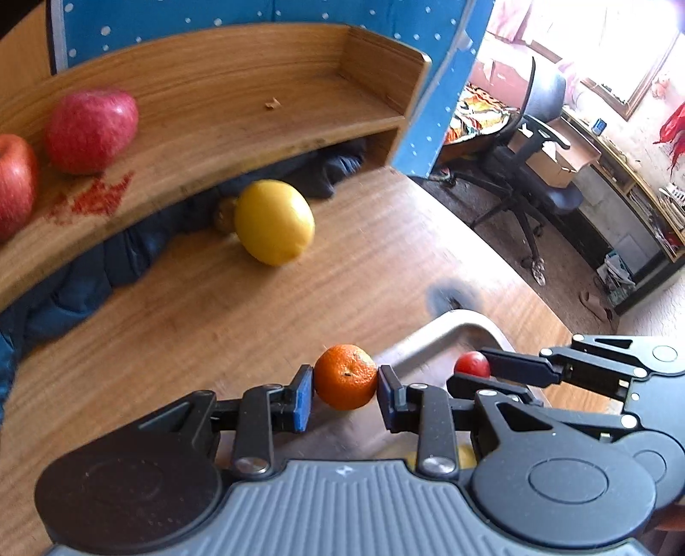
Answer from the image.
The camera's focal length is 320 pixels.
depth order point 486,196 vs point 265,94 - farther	Point 486,196
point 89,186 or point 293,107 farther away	Point 293,107
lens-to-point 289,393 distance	10.5 cm
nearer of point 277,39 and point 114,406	Point 114,406
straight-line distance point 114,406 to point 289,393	13.6 cm
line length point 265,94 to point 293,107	3.4 cm
